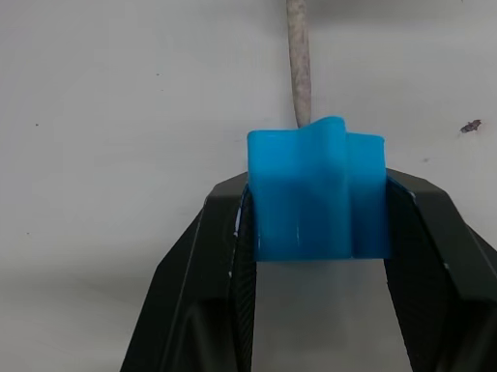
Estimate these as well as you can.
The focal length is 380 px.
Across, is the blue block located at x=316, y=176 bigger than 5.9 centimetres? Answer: No.
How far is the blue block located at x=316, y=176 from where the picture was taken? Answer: 81 millimetres, roughly.
